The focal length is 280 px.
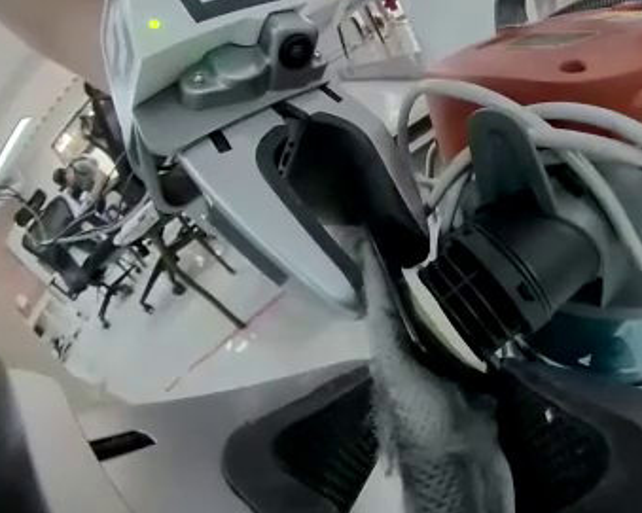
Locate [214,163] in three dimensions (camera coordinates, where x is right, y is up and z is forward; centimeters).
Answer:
(-4.6, 3.7, 12.4)

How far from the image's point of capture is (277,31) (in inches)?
4.61

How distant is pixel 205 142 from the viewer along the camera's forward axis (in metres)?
0.126

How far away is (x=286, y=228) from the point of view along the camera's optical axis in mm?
121

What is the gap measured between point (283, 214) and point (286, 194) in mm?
10

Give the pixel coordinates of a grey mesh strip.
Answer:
[442, 500]

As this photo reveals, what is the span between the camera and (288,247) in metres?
0.119

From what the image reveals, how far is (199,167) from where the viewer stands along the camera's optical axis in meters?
0.122

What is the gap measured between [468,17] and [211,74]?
63.0 cm

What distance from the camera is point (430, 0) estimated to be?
451 millimetres

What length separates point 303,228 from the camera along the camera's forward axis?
0.399 ft

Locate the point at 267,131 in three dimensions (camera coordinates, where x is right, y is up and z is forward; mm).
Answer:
(-28, 57, 135)

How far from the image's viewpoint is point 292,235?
120 mm
